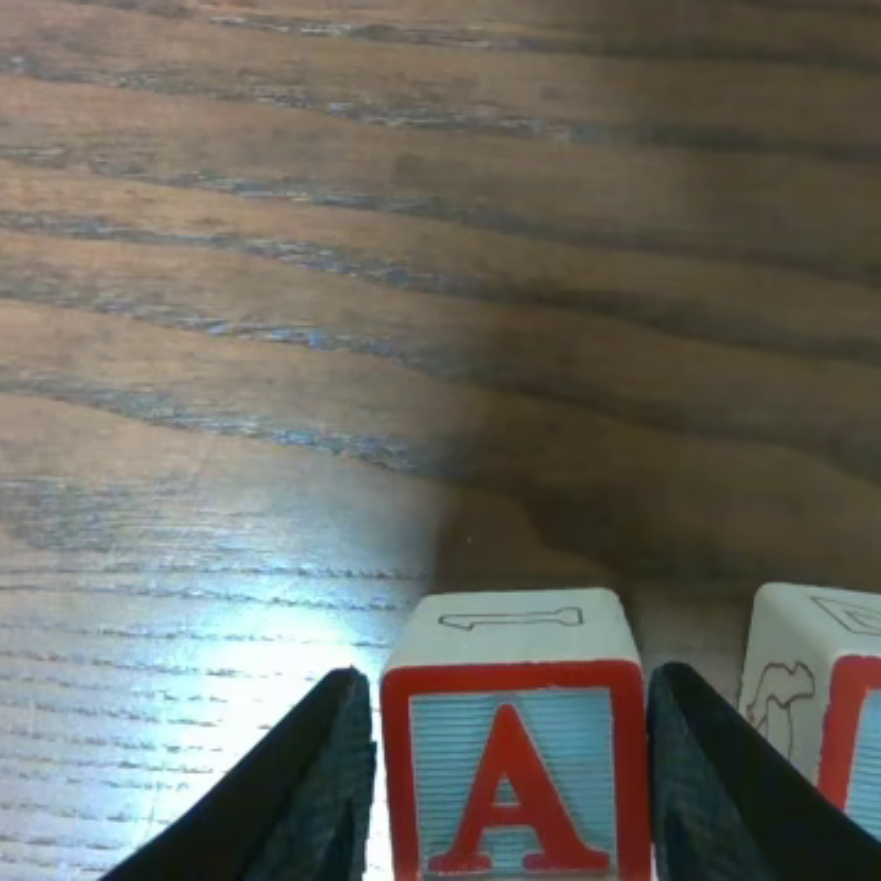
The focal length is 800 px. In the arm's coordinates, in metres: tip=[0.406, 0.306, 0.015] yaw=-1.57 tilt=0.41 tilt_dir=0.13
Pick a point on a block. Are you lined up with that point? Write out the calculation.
Block: pixel (515, 737)
Going straight down, the gripper lands at: (497, 728)
Gap right in the picture ≈ 0.003 m
Gap up in the picture ≈ 0.002 m
Picture right, in the arm's axes = (cos(yaw), sin(yaw)) = (cos(-1.57), sin(-1.57)) = (0.001, -1.000)
Picture up, in the arm's axes = (-sin(yaw), cos(yaw)) = (1.000, 0.001)
Move = gap right · picture right + gap up · picture up = 0.003 · (0.001, -1.000) + 0.002 · (1.000, 0.001) = (0.002, -0.003) m
Goal = tip + move = (0.406, 0.306) + (0.002, -0.003) = (0.408, 0.303) m
Distance to move = √(0.002² + (-0.003)²) = 0.004 m
Lined up (within 0.02 m)? 0.004 < 0.02, so yes
